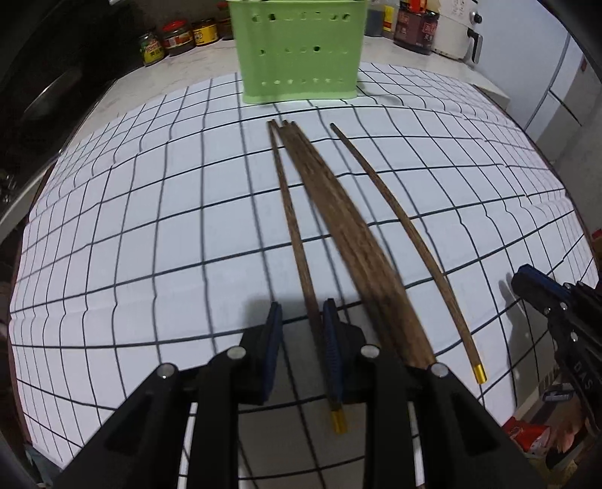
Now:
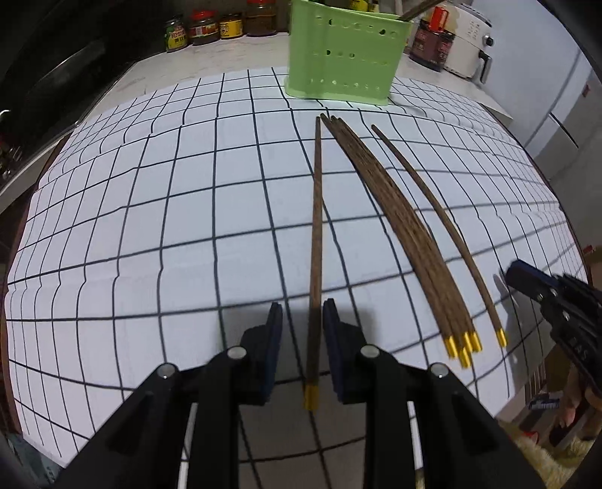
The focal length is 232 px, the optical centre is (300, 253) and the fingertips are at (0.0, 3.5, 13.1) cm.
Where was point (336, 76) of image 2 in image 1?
[290, 74]
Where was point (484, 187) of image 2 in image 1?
[472, 182]
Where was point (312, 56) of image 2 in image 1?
[259, 57]
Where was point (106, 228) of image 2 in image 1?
[102, 256]
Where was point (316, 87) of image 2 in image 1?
[271, 89]
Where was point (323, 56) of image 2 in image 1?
[271, 55]
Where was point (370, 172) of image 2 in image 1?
[316, 184]
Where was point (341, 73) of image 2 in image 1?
[295, 71]
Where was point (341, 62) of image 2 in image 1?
[293, 58]
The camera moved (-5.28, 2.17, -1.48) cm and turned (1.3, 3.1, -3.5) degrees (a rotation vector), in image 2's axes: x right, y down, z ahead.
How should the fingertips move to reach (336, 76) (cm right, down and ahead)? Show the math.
In image 1: (290, 74)
Lens distortion: too large to triangulate
Depth by eye ≈ 21.5 cm
Right of the camera ≈ 4.3 cm
Down from the camera ≈ -21.1 cm
Offset = (right, down, depth) - fingertips = (4.3, -21.1, 21.5) - (0.0, 3.5, 13.1) = (4.3, -24.6, 8.4) cm
Between the fingers? no
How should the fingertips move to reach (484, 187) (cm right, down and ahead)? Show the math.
In image 1: (472, 182)
Lens distortion: too large to triangulate
Depth by eye ≈ 20.1 cm
Right of the camera ≈ 21.8 cm
Down from the camera ≈ -7.8 cm
Offset = (right, down, depth) - fingertips = (21.8, -7.8, 20.1) - (0.0, 3.5, 13.1) = (21.8, -11.3, 7.0) cm
Between the fingers? no
